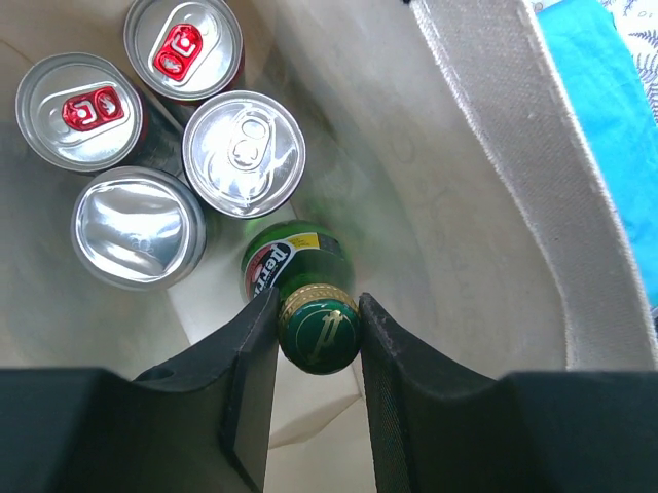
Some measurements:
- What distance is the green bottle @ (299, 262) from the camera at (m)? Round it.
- roughly 0.17 meters
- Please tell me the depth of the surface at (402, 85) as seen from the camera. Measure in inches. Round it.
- roughly 5 inches
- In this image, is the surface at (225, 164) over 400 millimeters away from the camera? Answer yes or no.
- no
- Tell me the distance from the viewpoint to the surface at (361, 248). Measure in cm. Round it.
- roughly 25 centimeters
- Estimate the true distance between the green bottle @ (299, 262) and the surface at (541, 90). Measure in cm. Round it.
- roughly 11 centimeters
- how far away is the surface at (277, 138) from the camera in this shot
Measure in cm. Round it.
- roughly 18 centimeters
